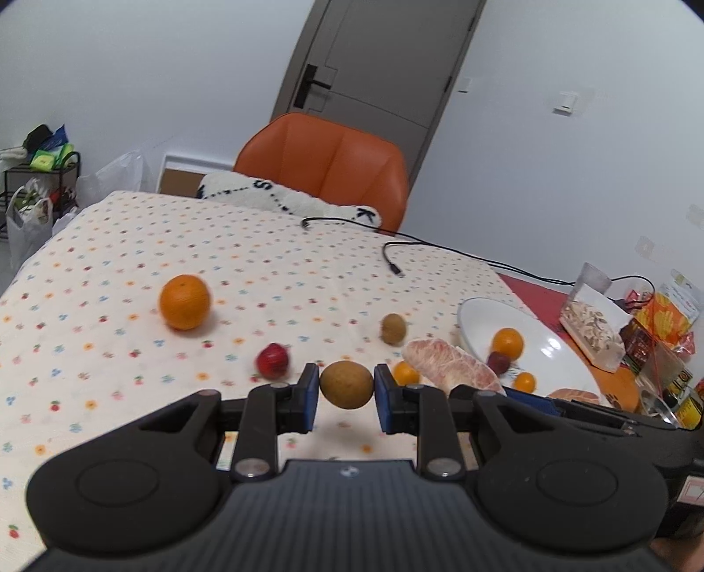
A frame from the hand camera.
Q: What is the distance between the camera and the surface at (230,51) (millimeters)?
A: 1167 millimeters
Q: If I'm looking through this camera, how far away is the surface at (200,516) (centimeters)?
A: 4.3 centimeters
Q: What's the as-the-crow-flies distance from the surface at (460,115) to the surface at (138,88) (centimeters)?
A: 165.7 centimeters
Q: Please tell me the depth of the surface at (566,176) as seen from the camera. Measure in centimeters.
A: 91.9 centimeters
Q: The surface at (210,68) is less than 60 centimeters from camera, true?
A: No
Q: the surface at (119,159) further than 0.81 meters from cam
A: Yes
